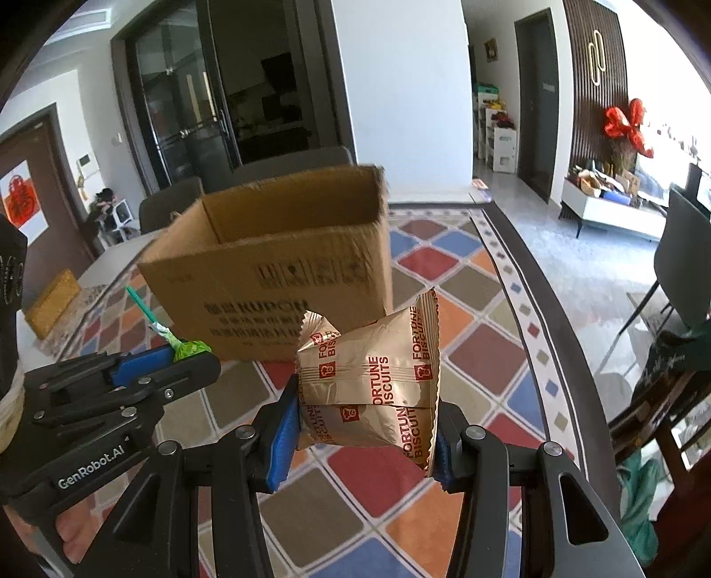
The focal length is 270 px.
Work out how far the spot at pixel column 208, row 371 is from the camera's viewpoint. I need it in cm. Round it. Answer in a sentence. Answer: The distance between the lens and the spot at pixel column 208, row 371 is 13 centimetres.
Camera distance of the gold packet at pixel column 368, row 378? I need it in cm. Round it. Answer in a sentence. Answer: From the viewpoint of this photo, the gold packet at pixel column 368, row 378 is 8 centimetres away.
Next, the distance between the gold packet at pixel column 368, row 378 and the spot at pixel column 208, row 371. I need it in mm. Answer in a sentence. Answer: The actual distance between the gold packet at pixel column 368, row 378 and the spot at pixel column 208, row 371 is close to 94 millimetres.
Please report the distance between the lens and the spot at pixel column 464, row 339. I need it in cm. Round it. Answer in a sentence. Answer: The range from the camera to the spot at pixel column 464, row 339 is 27 centimetres.
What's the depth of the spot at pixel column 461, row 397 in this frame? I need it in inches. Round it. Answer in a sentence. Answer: The distance from the camera to the spot at pixel column 461, row 397 is 9 inches.
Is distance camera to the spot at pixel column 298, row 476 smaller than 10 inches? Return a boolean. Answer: True
